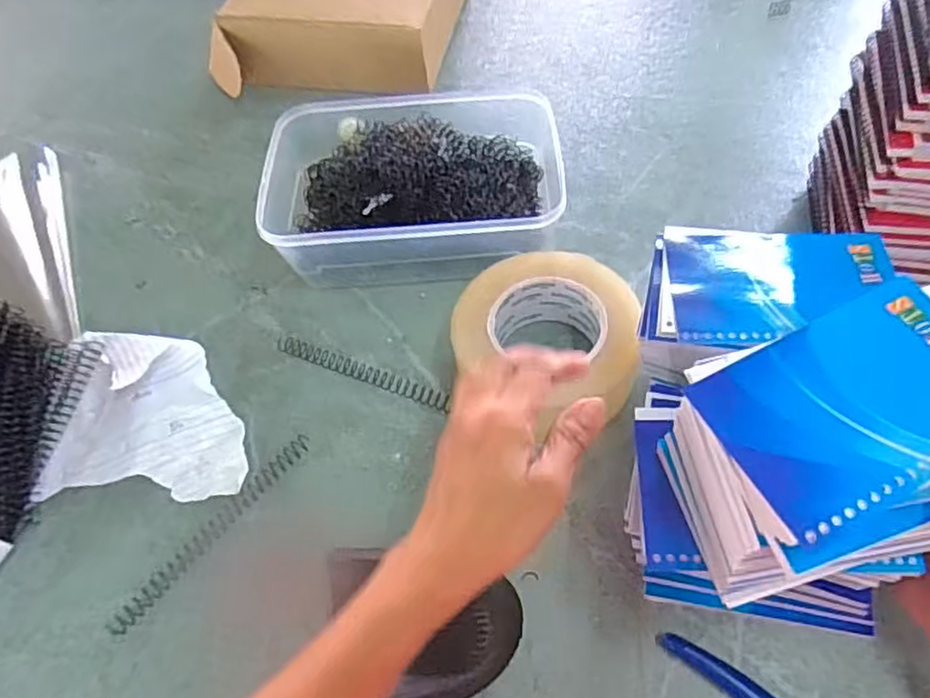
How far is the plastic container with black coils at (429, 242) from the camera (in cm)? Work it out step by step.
Edge pixels: (255, 199), (565, 179)
Real span ≈ 26.1 cm
Span in the image = √((565 − 255)² + (199 − 179)²) = 311 px
Focal length ≈ 660 px
Depth = focal length × real span / span in the image = 660 × 26.1 / 311 = 55.4 cm
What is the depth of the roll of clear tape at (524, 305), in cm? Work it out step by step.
Edge pixels: (450, 339), (639, 341)
Real span ≈ 13.5 cm
Span in the image = √((639 − 450)² + (341 − 339)²) = 189 px
Depth = focal length × real span / span in the image = 660 × 13.5 / 189 = 47.1 cm
